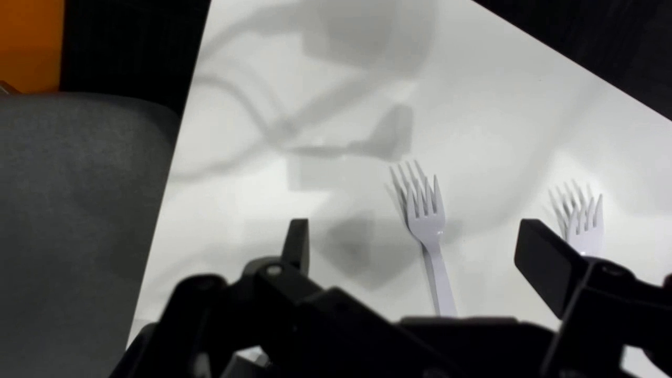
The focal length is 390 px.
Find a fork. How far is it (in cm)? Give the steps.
Location: (579, 213)
Opposite edges: (558, 220), (602, 218)
Size in pixels = √((602 - 558)² + (220 - 218)²) = 44 px
True size ≈ 3.0 cm
Distance = focal length · true size / size in pixels = 390 · 3.0 / 44 = 26.6 cm
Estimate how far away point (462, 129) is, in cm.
24.7
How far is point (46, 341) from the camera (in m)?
0.60
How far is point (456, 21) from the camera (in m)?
0.23
